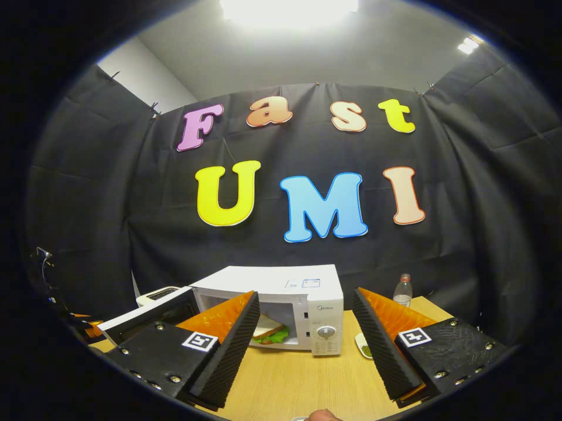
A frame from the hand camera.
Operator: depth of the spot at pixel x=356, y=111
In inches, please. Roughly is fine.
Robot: approx. 30 inches
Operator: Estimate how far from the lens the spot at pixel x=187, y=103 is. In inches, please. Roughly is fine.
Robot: approx. 72 inches
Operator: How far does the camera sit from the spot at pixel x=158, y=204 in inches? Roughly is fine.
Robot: approx. 33 inches
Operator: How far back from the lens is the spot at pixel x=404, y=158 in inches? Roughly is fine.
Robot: approx. 28 inches
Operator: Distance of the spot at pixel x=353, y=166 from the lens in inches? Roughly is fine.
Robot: approx. 29 inches
